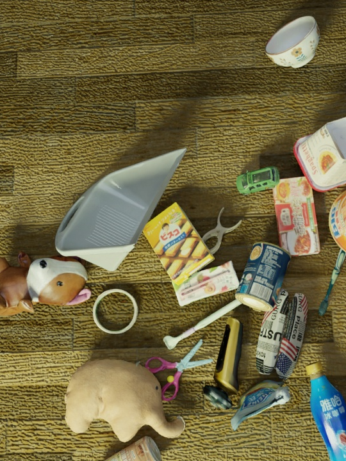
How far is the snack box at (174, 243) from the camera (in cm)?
111.8
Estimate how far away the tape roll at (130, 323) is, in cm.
113.4
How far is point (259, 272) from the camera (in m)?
1.054
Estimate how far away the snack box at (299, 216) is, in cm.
114.4
